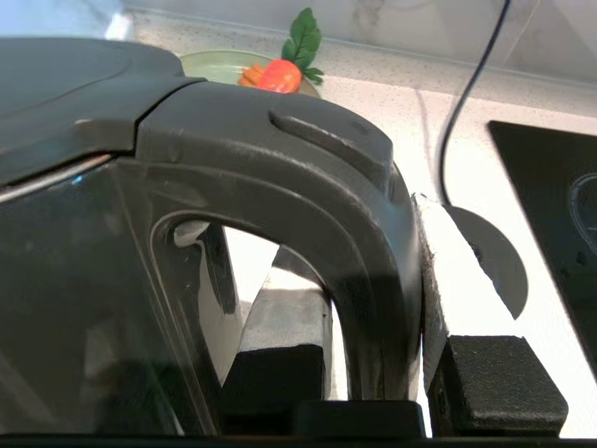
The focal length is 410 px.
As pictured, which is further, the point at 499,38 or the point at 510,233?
the point at 499,38

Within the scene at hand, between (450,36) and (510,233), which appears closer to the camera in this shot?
(510,233)

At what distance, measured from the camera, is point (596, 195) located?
0.490 metres

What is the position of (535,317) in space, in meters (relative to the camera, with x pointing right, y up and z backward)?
(0.233, -0.092, -0.374)

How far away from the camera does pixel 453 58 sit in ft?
1.868

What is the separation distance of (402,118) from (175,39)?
316 mm

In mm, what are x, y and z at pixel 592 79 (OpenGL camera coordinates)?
(461, 226, -590)

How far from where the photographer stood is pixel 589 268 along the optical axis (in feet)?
1.360

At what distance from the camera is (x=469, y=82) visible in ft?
1.906

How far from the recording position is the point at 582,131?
1.888 ft

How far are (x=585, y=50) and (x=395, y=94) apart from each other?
0.289 metres

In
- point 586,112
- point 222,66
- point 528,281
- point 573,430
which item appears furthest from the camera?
point 586,112

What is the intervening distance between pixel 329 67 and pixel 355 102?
0.069 meters

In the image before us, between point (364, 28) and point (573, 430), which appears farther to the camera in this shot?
point (364, 28)

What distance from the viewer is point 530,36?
0.539 m

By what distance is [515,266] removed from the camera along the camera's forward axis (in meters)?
0.391

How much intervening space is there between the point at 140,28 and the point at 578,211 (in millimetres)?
597

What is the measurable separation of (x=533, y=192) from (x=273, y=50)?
38.6 cm

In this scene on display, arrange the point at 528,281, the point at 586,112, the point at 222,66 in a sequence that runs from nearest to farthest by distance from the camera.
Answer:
the point at 528,281
the point at 222,66
the point at 586,112

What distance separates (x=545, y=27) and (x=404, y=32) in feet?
0.648

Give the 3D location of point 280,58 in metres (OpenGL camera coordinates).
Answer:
(-0.024, 0.223, -0.546)

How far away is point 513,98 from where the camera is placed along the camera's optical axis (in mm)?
590

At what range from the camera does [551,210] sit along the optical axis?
1.516ft
